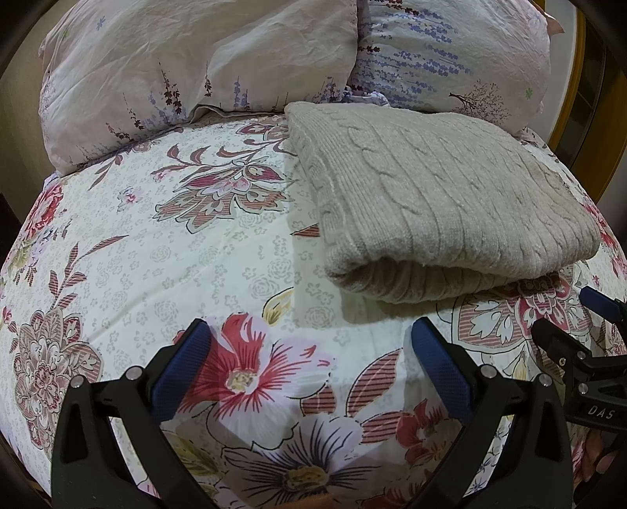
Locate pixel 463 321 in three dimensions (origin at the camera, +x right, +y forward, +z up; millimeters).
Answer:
(78, 103, -33)

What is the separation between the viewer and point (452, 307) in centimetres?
10.8

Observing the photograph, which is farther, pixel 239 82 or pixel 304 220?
pixel 239 82

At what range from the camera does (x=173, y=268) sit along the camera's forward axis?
0.386 ft

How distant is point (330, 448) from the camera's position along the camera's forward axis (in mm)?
70

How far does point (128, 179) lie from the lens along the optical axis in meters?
0.178

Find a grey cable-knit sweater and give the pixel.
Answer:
[438, 196]

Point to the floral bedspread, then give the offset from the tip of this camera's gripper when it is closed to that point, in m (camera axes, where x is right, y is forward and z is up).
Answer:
[196, 243], offset (-0.067, -0.001, 0.043)

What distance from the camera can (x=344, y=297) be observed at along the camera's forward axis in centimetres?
11.1

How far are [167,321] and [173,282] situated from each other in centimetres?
2.3

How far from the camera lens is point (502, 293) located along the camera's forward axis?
11.3cm

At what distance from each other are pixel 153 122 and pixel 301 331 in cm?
30.0

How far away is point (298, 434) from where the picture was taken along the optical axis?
7.4 centimetres

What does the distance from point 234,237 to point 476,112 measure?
378mm

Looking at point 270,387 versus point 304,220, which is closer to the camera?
point 270,387

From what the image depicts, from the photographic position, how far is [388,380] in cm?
8.7

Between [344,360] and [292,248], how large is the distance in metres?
0.065

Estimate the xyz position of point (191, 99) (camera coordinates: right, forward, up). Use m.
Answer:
(-0.139, 0.210, 0.185)
